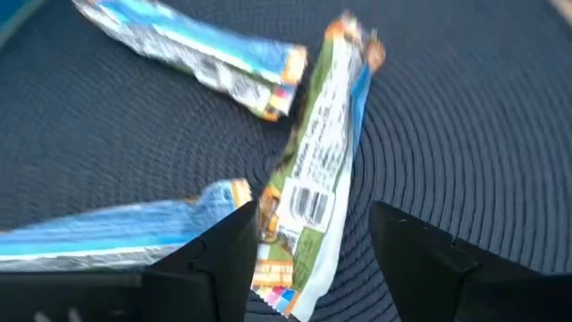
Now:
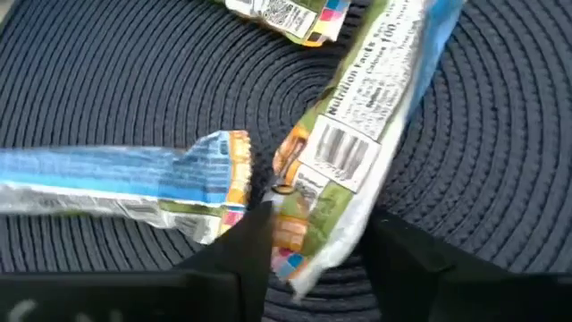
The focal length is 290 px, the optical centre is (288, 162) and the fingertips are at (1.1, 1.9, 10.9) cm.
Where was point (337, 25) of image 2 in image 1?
[288, 102]
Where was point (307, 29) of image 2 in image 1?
[266, 105]
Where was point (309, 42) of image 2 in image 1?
[268, 116]
